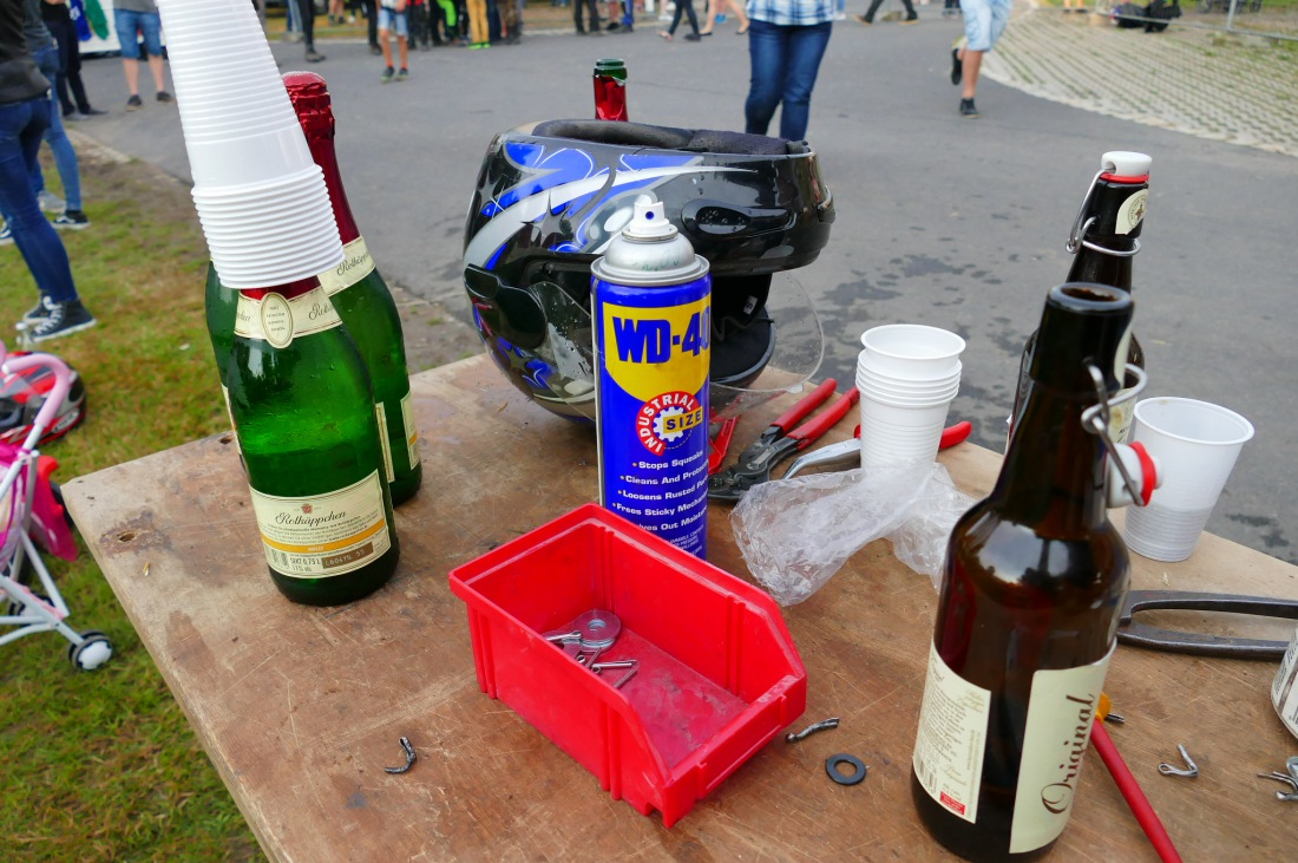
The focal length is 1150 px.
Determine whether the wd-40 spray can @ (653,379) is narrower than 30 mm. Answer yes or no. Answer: No.
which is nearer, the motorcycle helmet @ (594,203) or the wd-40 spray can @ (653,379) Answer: The wd-40 spray can.
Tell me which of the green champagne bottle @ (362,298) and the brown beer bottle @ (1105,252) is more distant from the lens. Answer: The green champagne bottle.
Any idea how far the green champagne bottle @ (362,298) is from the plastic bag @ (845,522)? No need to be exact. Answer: 34 cm.
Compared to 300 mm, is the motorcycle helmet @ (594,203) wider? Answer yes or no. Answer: No.
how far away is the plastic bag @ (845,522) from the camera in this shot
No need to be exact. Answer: 70 cm.
